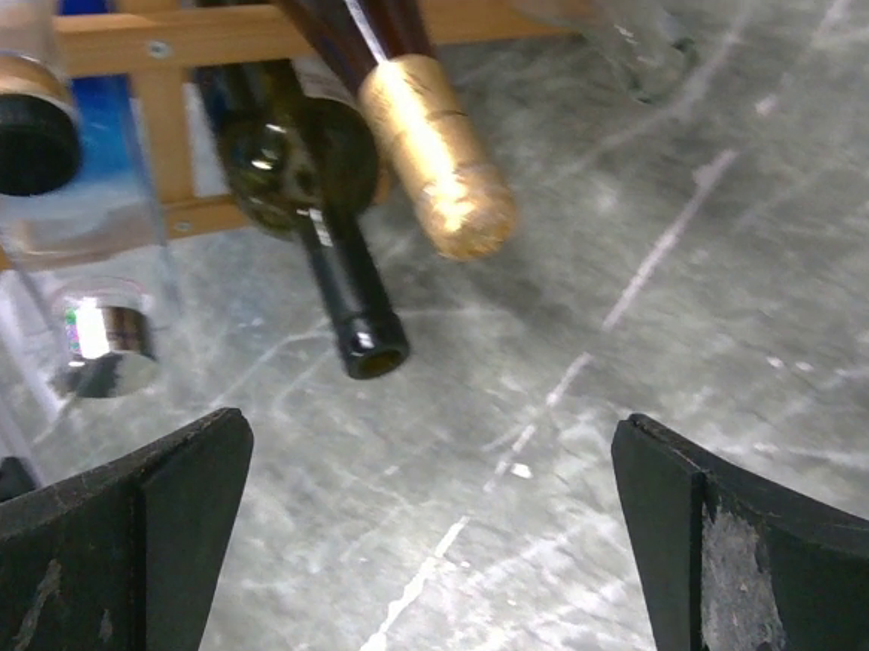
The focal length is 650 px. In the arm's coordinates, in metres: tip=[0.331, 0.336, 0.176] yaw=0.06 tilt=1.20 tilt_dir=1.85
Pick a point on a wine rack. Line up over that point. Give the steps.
Wine rack: pixel (157, 39)
Going straight down, the gripper lands at: (622, 475)
Error right in the picture ≈ -0.126 m
Error up in the picture ≈ 0.158 m
Picture right, in the arm's axes = (cos(yaw), sin(yaw)) = (cos(0.06), sin(0.06)) = (0.998, 0.060)
Picture up, in the arm's axes = (-sin(yaw), cos(yaw)) = (-0.060, 0.998)
Move = error right × picture right + error up × picture up = -0.126 × (0.998, 0.060) + 0.158 × (-0.060, 0.998) = (-0.135, 0.150) m
Goal = tip + move = (0.331, 0.336) + (-0.135, 0.150) = (0.196, 0.486) m
Length of the move = √((-0.135)² + 0.150²) = 0.202 m
Already lined up (within 0.02 m)? 0.202 ≥ 0.02, so no
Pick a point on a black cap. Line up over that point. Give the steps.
Black cap: pixel (15, 133)
Going straight down, the gripper lands at: (622, 475)
Error right in the picture ≈ -0.086 m
Error up in the picture ≈ 0.070 m
Picture right, in the arm's axes = (cos(yaw), sin(yaw)) = (cos(0.06), sin(0.06)) = (0.998, 0.060)
Picture up, in the arm's axes = (-sin(yaw), cos(yaw)) = (-0.060, 0.998)
Move = error right × picture right + error up × picture up = -0.086 × (0.998, 0.060) + 0.070 × (-0.060, 0.998) = (-0.090, 0.065) m
Goal = tip + move = (0.331, 0.336) + (-0.090, 0.065) = (0.241, 0.401) m
Length of the move = √((-0.090)² + 0.065²) = 0.111 m
Already lined up (within 0.02 m)? 0.111 ≥ 0.02, so no
